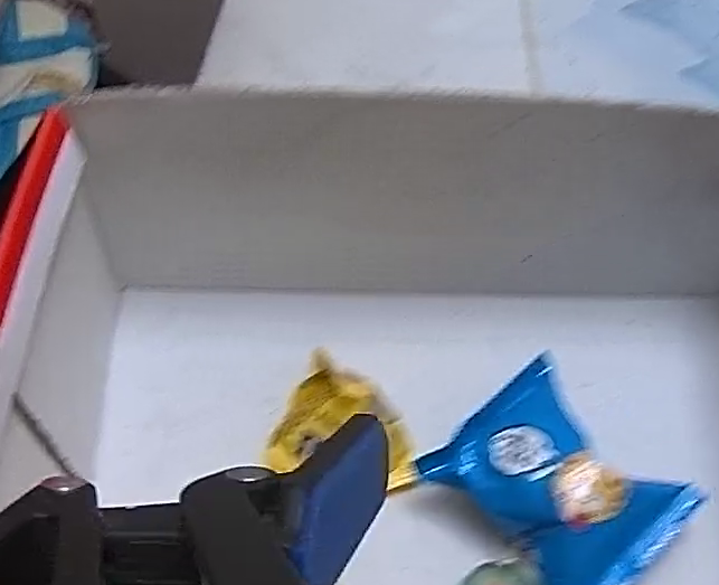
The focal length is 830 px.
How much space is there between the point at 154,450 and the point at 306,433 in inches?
2.83

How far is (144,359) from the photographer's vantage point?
1.138 feet

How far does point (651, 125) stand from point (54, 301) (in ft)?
0.731

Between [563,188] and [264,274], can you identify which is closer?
[563,188]

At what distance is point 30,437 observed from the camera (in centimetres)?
26.3

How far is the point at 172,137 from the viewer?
29.8 centimetres

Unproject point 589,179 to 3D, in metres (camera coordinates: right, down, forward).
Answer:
(0.086, -0.042, 0.303)

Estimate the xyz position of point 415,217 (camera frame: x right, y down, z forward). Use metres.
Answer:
(0.022, -0.029, 0.325)

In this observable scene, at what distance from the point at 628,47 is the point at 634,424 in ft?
0.828

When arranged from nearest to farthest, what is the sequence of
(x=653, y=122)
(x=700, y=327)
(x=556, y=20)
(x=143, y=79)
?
(x=653, y=122) → (x=700, y=327) → (x=556, y=20) → (x=143, y=79)

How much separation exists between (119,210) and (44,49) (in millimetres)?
671

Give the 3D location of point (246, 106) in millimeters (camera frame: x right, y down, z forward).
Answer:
(-41, -63, 288)

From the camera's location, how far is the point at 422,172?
0.306 metres

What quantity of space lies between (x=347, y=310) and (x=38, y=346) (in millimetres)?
137

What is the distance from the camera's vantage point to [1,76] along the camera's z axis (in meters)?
0.867

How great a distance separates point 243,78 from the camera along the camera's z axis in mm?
452

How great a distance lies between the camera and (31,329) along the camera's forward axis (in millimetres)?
261

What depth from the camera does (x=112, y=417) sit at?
332 mm

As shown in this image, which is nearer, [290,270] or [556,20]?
[290,270]

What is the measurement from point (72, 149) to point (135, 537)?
223mm

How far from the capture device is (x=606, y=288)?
0.353m

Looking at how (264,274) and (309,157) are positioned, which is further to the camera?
(264,274)

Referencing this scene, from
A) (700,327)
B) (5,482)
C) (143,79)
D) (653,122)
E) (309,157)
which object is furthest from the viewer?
(143,79)
